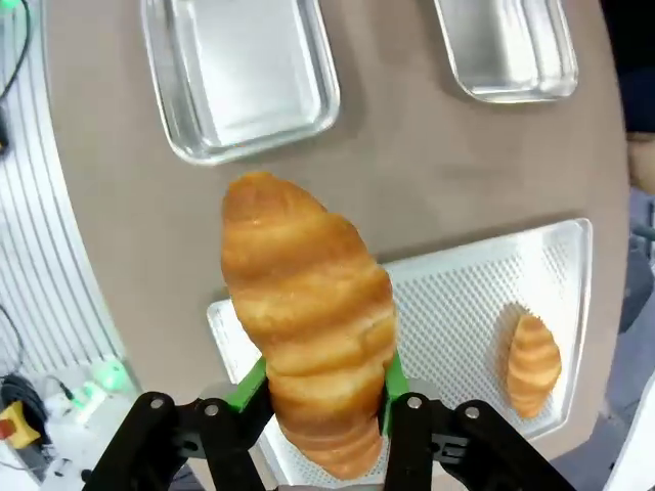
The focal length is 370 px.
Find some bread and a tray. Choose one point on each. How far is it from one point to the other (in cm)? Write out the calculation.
Bread: pixel (312, 299), depth ≈ 10.5 cm
Tray: pixel (463, 297), depth ≈ 35.1 cm
Difference in the image plane ≈ 14.2 cm
Depth difference = 35.1 − 10.5 = 24.6 cm
Distance = √(difference in the image plane² + depth difference²) = √(14.2² + 24.6²) = 28.4 cm
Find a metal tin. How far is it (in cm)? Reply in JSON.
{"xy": [244, 74], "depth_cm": 27.9}
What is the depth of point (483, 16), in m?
0.28
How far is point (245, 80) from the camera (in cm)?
28.1
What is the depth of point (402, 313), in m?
0.35
